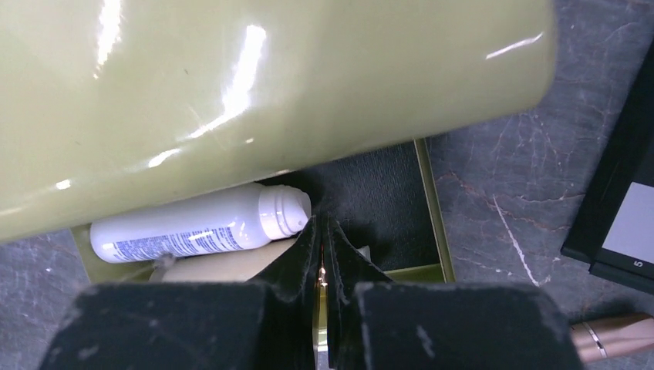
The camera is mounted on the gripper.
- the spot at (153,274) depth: 24 centimetres
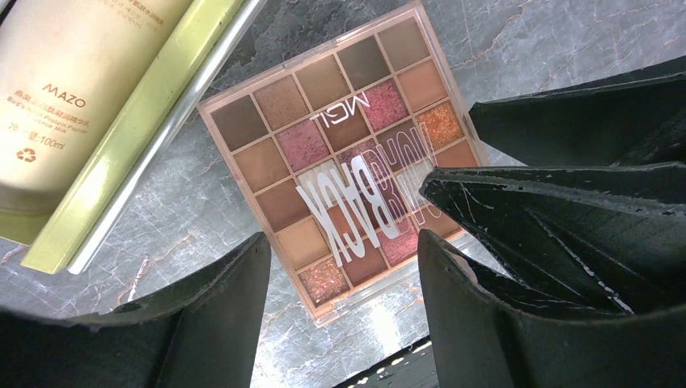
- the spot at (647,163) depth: 12 centimetres
